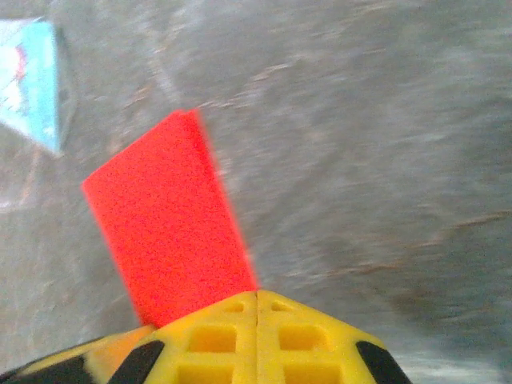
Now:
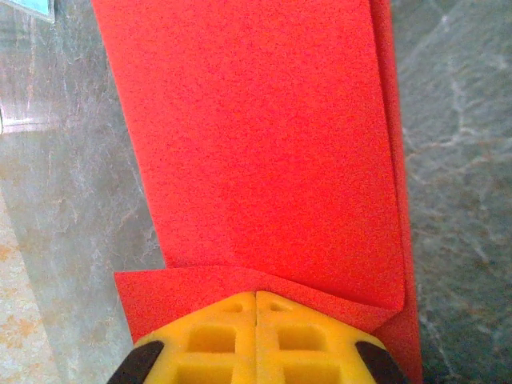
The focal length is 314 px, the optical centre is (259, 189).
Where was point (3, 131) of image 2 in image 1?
out of view
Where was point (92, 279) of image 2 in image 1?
hidden
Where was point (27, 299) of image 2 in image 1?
out of view
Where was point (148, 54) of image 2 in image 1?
[138, 199]
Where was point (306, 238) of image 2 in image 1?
hidden
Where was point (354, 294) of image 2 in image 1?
hidden
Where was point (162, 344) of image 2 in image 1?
on the gripper
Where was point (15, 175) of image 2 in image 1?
out of view
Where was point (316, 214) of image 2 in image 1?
hidden
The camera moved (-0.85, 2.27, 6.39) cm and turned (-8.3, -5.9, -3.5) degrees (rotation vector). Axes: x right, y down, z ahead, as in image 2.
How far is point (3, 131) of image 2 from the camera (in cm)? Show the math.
Same point in image 1: out of view, so can't triangulate
Depth ≈ 35.5 cm
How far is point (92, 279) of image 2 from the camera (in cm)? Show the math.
Same point in image 1: hidden, so can't triangulate
Depth ≈ 22.6 cm
